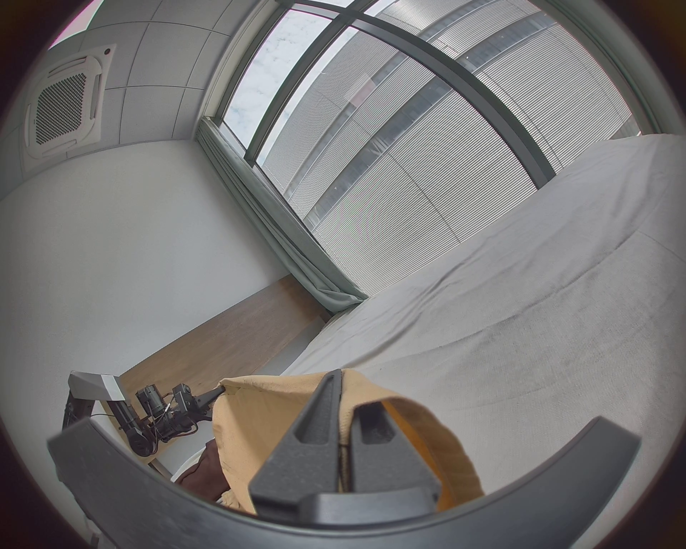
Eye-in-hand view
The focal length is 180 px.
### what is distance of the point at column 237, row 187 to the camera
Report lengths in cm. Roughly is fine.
about 134 centimeters

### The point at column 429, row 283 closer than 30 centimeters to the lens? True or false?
false

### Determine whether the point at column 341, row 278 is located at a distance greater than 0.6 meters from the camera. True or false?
true

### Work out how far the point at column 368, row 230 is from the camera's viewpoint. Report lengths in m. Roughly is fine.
about 1.14 meters

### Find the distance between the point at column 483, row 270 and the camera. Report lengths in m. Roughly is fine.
about 0.44 meters

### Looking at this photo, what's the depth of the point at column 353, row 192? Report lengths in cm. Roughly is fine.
about 110 centimeters

